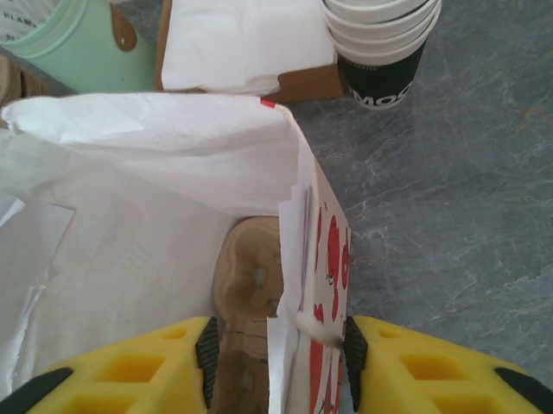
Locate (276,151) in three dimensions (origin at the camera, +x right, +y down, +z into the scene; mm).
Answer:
(-2, -21, 136)

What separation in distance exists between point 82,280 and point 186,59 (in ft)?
0.929

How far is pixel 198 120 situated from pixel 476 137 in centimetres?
30.6

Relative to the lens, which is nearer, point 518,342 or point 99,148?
point 99,148

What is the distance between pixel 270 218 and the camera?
1.055ft

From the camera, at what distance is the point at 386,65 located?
0.271m

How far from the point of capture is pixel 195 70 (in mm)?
373

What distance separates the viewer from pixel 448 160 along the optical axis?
12.84 inches

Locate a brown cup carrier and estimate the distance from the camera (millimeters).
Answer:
[246, 276], 321 millimeters

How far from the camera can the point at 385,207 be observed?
13.12 inches

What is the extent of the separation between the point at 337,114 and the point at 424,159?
104mm

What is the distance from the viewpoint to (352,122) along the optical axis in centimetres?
36.3

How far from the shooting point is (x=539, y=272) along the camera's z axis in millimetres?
284

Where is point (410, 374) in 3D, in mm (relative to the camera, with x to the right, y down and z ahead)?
(24, 32, 62)

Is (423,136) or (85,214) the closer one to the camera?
(85,214)

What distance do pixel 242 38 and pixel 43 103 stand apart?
0.967ft

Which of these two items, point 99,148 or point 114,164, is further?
point 114,164

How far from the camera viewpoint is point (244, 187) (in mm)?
207
